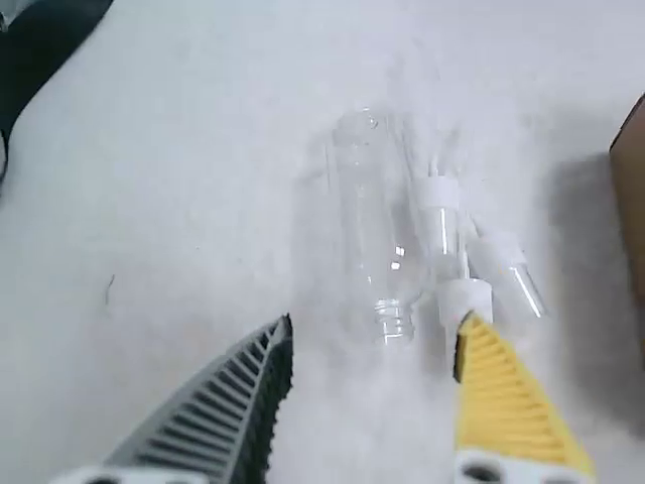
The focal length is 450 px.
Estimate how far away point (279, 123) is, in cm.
28.7
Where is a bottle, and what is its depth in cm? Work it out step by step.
Location: (384, 262)
Edge pixels: (342, 231), (413, 222)
Apparent size = √((413 − 342)² + (231 − 222)²) = 72 px
Real size ≈ 3.8 cm
Distance = focal length × real size ÷ apparent size = 450 × 3.8 ÷ 72 = 23.8 cm
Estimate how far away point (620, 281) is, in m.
0.216
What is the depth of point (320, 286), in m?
0.225
